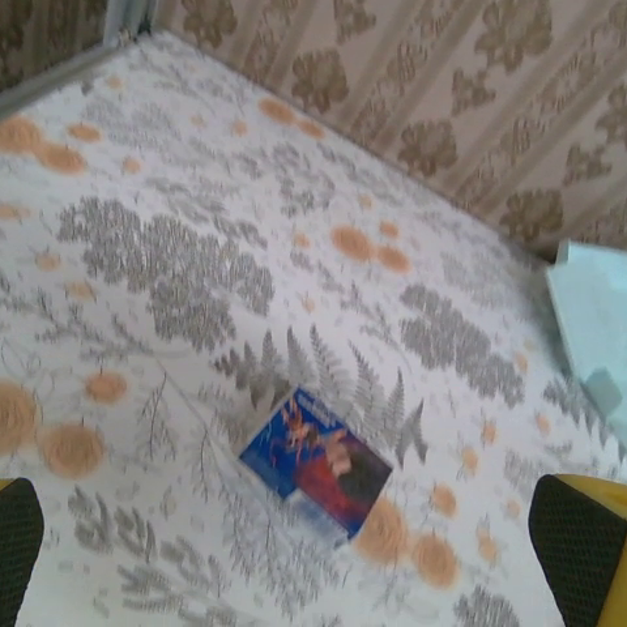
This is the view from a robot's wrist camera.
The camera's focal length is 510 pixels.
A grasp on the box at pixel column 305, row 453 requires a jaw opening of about 0.07 m.
